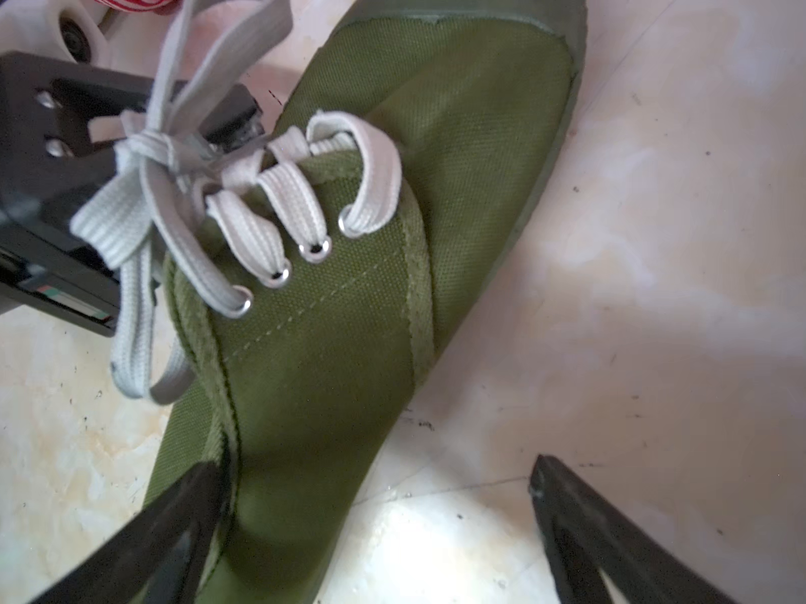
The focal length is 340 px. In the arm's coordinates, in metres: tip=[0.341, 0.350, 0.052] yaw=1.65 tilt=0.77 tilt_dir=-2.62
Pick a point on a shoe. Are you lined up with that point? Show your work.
Shoe: at (440, 82)
Going straight down, the gripper lands at: (413, 459)
Gap right in the picture ≈ 0.025 m
Gap up in the picture ≈ 0.108 m
Picture right, in the arm's axes = (cos(yaw), sin(yaw)) = (cos(1.65), sin(1.65)) = (-0.079, 0.997)
Picture up, in the arm's axes = (-sin(yaw), cos(yaw)) = (-0.997, -0.079)
Move = gap right * picture right + gap up * picture up = 0.025 * (-0.079, 0.997) + 0.108 * (-0.997, -0.079) = (-0.110, 0.016) m
Target = tip + move = (0.341, 0.350) + (-0.110, 0.016) = (0.231, 0.366) m
Distance to move = sqrt((-0.110)^2 + 0.016^2) = 0.111 m
Lined up (within 0.02 m)? 0.111 >= 0.02, so no
